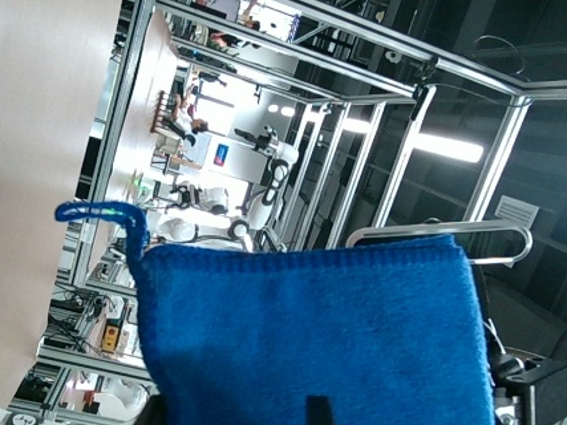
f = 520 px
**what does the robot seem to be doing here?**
it seems to be holding up or moving a blue cloth, maybe to hang or fold it.

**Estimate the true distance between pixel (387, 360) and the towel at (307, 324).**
Around 2.9 cm.

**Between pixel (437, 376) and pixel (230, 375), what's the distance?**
Around 6.8 cm.

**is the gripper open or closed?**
looks closed on the cloth

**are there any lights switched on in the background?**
yes, there are bright lights on in the background.

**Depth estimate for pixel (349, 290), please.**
Around 17.1 cm.

